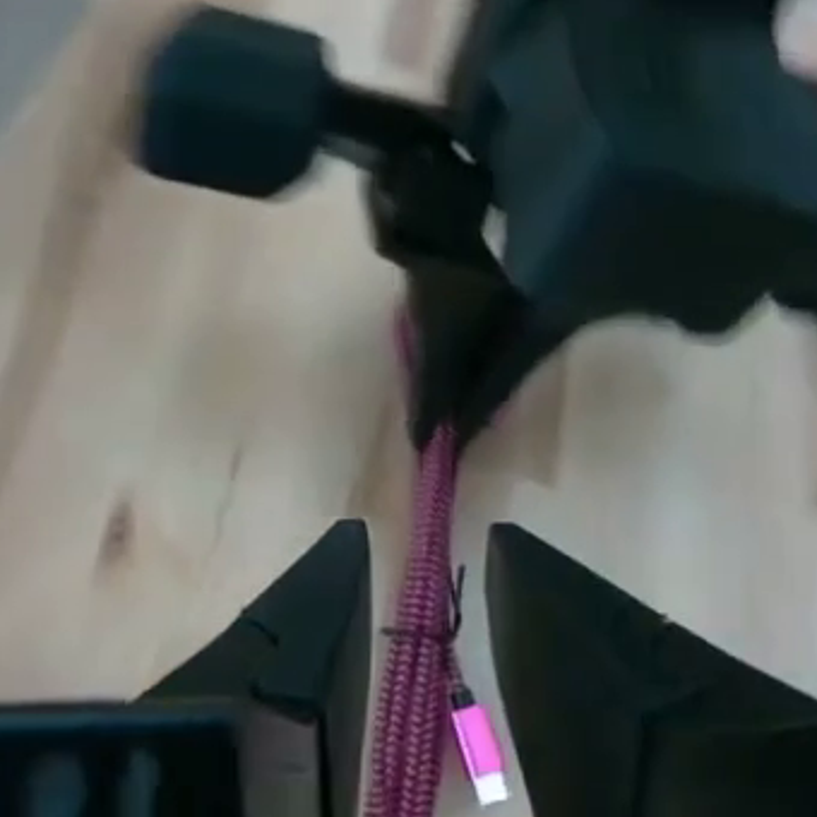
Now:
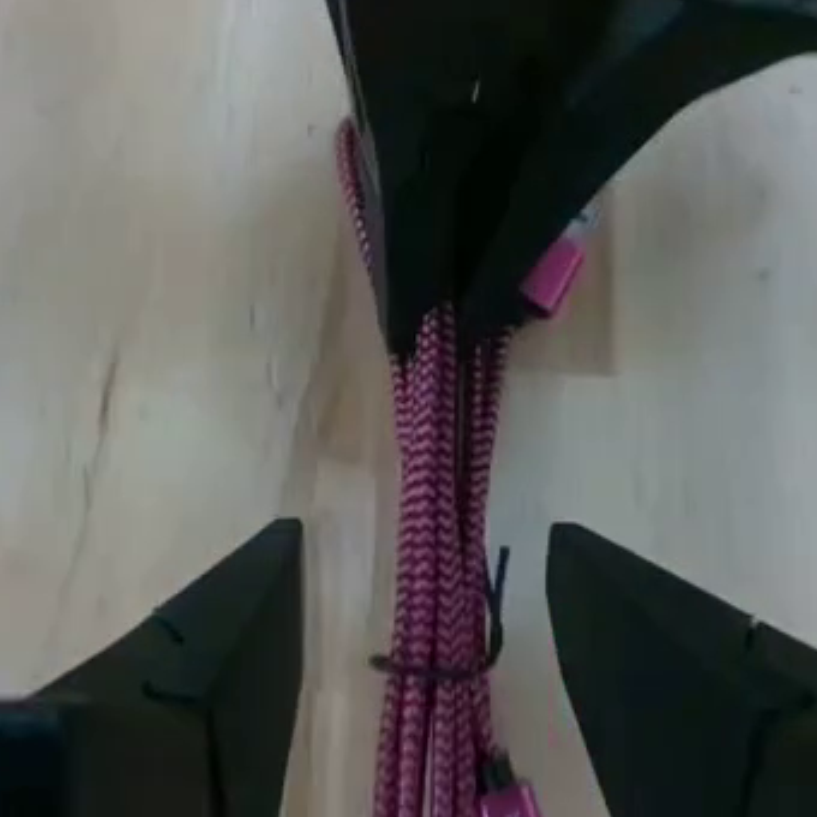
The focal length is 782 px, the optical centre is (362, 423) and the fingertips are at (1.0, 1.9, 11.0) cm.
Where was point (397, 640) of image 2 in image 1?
[400, 616]
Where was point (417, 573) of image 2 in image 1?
[416, 577]
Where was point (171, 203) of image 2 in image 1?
[288, 345]
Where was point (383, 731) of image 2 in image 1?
[386, 670]
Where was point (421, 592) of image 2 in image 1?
[418, 588]
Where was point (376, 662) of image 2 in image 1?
[385, 630]
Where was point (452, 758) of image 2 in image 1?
[427, 688]
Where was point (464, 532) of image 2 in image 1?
[447, 557]
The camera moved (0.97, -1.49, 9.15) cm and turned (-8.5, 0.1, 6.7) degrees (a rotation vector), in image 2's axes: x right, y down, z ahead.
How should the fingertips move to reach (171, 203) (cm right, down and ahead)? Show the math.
Same point in image 1: (288, 345)
Lens distortion: small
With the camera's turn undone = (288, 345) rotated by (8.5, -0.1, -6.7) degrees = (269, 235)
Shift in x = 269 - 171 = 98 px
Pixels from centre = 269 - 362 = -93 px
Depth = (focal length * move right - pixels from centre * move ahead) / shift = (782 * 0.97 - (-93) * 9.15) / 98 = (758.54 - (-850.95)) / 98 = 1609.49 / 98 = 16.4 cm
Right of the camera = (x - centre x) * depth / focal length = (171 - 362) * 16.4 / 782 = -4.0 cm
Down from the camera = (y - centre y) * depth / focal length = (203 - 423) * 16.4 / 782 = -4.6 cm
From the fingertips = (right, down, depth) - fingertips = (-4.0, -4.6, 16.4) - (1.0, 1.9, 11.0) = (-5.0, -6.5, 5.4) cm
Would closing now pinch that exact spot? no
